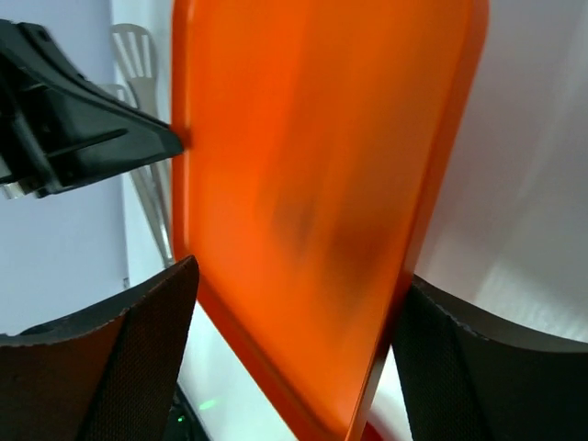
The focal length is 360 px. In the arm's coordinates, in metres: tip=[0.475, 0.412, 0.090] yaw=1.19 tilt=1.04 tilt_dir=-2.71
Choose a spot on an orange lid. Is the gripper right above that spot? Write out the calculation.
Orange lid: pixel (319, 107)
Spot straight below the gripper: (308, 258)
Error right in the picture ≈ 0.006 m
Error up in the picture ≈ 0.062 m
Picture right, in the arm's axes = (cos(yaw), sin(yaw)) = (cos(1.19), sin(1.19)) = (0.372, 0.928)
Picture up, in the arm's axes = (-sin(yaw), cos(yaw)) = (-0.928, 0.372)
Move = error right · picture right + error up · picture up = 0.006 · (0.372, 0.928) + 0.062 · (-0.928, 0.372) = (-0.055, 0.029) m
Goal = tip + move = (0.475, 0.412) + (-0.055, 0.029) = (0.420, 0.441) m
Distance to move = √((-0.055)² + 0.029²) = 0.062 m
Lined up (within 0.02 m)? 0.062 ≥ 0.02, so no
